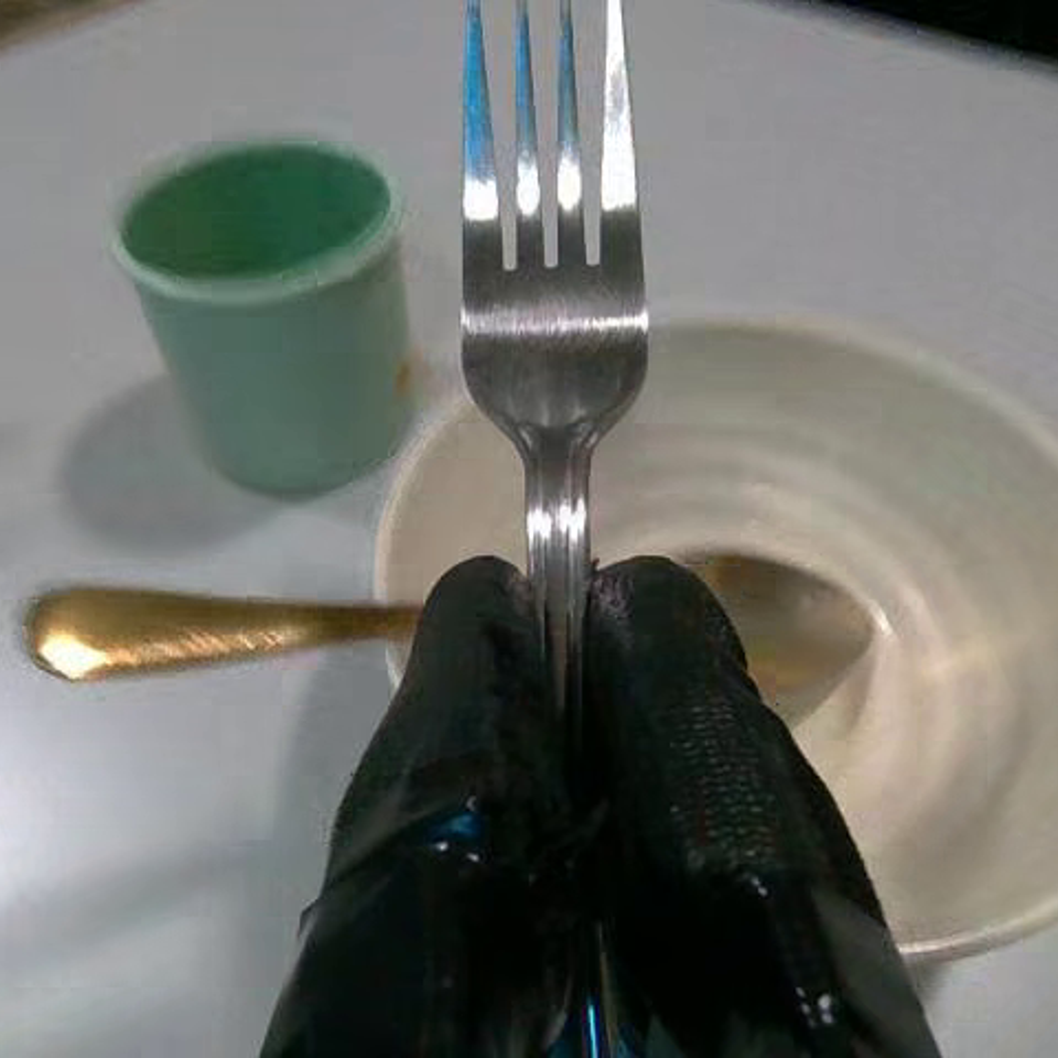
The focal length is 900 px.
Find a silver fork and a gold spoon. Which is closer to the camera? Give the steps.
Silver fork: at (549, 331), depth ≈ 11.6 cm
Gold spoon: at (805, 629), depth ≈ 22.6 cm
Depths: 11.6 < 22.6
Closer to the camera: silver fork
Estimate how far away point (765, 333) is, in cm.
22.8
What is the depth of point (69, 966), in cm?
20.7
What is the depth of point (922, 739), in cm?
20.5
